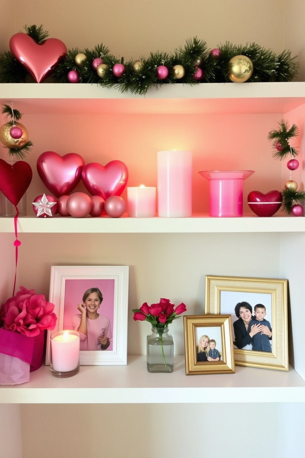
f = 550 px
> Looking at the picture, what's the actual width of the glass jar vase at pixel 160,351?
Just about 6 cm.
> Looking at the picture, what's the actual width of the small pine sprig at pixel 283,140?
Just about 6 cm.
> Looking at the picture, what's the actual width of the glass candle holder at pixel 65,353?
Just about 6 cm.
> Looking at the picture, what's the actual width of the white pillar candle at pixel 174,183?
Just about 7 cm.
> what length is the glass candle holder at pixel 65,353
Somewhere around 11 cm.
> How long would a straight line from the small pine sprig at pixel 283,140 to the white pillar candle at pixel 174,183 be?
About 26 cm apart.
